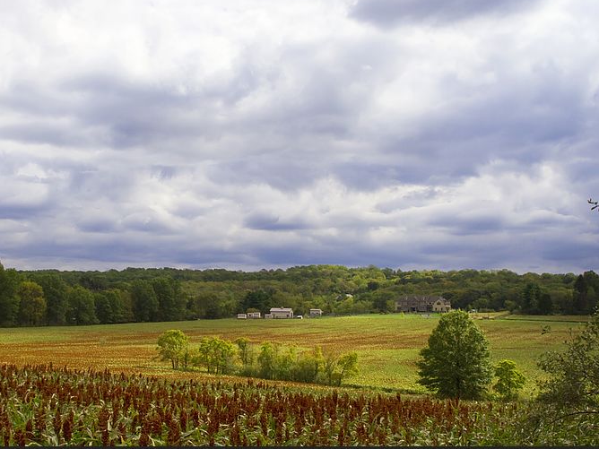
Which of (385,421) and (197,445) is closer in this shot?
(197,445)

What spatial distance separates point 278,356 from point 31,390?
81.1 ft

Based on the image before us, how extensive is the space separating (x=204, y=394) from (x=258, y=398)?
1.79 m

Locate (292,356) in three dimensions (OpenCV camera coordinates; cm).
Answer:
(-44, 820, 3998)

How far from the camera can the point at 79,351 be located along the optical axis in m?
52.0

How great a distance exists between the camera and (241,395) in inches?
720

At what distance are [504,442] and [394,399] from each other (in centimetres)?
822

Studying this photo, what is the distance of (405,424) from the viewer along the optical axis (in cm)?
1481

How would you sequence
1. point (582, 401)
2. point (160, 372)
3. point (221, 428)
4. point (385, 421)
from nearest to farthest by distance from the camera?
point (582, 401)
point (221, 428)
point (385, 421)
point (160, 372)

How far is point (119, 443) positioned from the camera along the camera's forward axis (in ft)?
36.8

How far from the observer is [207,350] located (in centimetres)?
4439

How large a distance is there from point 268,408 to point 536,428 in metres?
6.75

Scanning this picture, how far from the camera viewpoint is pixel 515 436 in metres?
11.6

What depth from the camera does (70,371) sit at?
2282cm

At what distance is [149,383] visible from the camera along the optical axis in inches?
877

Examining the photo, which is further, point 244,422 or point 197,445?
point 244,422

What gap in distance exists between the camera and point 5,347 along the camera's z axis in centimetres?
6843

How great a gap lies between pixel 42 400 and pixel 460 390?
25409 mm

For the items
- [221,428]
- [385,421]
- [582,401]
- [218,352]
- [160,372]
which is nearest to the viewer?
[582,401]

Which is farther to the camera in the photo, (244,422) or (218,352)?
(218,352)

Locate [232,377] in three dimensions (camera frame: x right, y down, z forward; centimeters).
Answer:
(-324, 739, 3083)

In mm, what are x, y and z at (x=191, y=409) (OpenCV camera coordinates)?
(-2541, 4335, 14959)

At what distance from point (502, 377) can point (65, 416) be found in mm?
31288
